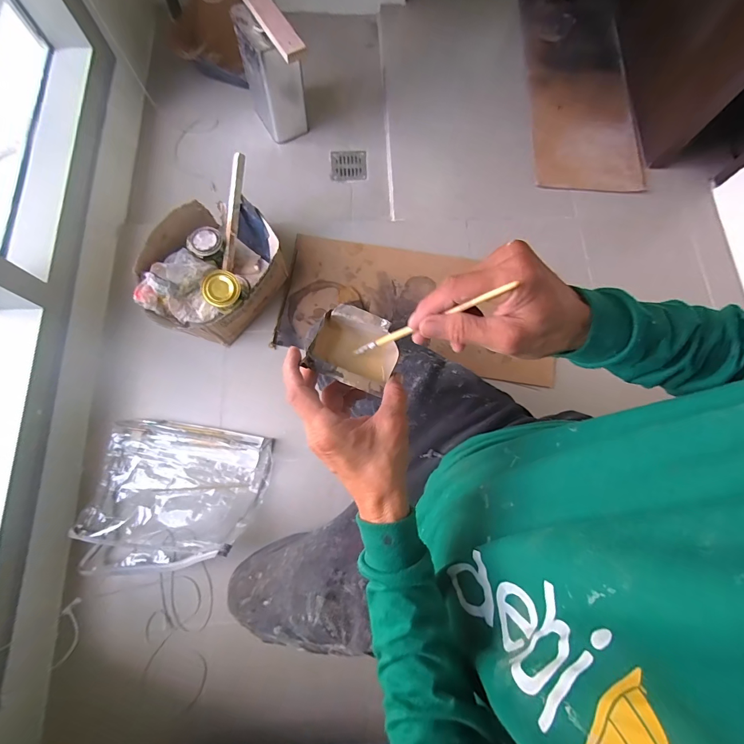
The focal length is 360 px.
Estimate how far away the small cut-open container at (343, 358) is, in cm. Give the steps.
Opposite edges: (315, 329), (395, 365)
True span ≈ 8.4 cm
Span in the image = √((395 - 315)² + (365 - 329)²) = 88 px
Distance from the camera = focal length × true span / span in the image = 360 × 8.4 / 88 = 34.4 cm
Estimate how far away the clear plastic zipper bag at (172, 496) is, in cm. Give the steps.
Opposite edges: (80, 571), (272, 441)
True span ≈ 45.7 cm
Span in the image = √((272 - 80)² + (571 - 441)²) = 232 px
Distance from the camera = focal length × true span / span in the image = 360 × 45.7 / 232 = 70.9 cm
